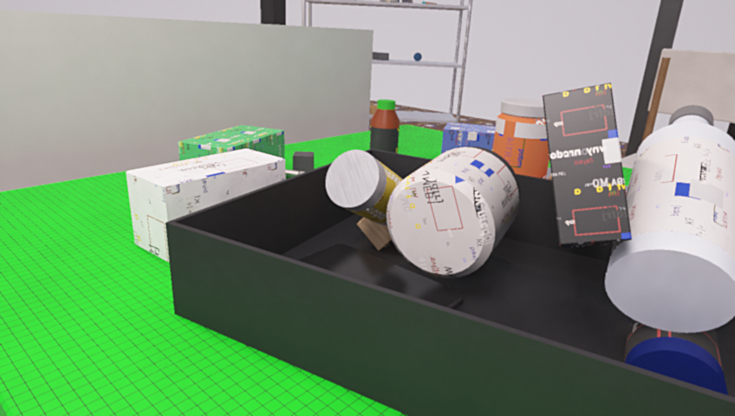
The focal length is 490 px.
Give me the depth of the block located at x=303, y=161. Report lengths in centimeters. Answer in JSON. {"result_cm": 73.7}
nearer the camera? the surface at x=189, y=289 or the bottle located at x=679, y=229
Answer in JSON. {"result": "bottle located at x=679, y=229"}
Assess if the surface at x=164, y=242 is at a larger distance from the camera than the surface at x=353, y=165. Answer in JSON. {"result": true}
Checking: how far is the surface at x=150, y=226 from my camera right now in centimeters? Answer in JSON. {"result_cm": 45.5}
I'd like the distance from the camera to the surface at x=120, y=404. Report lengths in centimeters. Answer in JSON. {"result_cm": 28.5}
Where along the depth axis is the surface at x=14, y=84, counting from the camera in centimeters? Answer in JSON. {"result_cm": 70.6}
